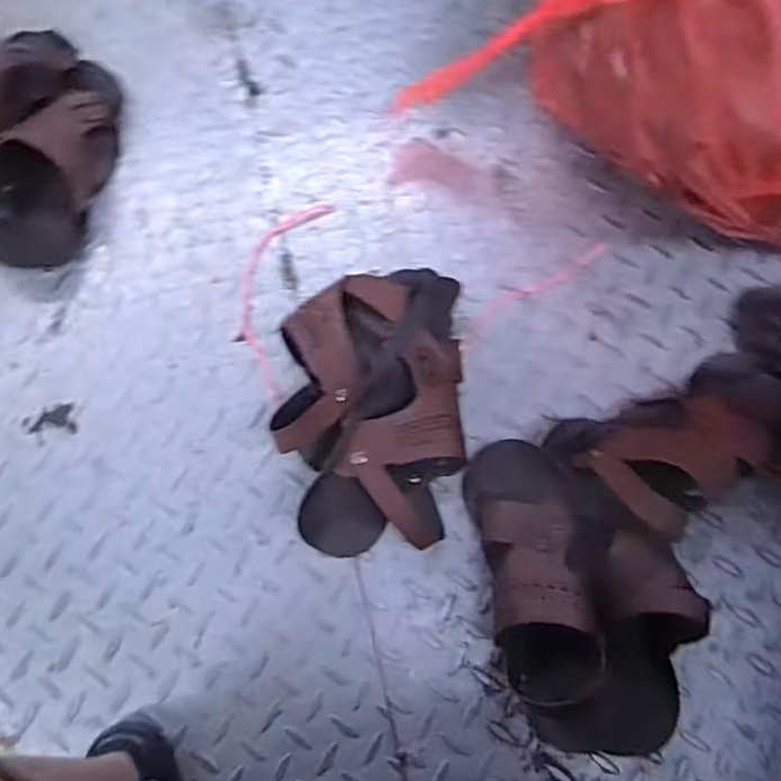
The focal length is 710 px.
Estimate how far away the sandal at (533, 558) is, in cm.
62.7
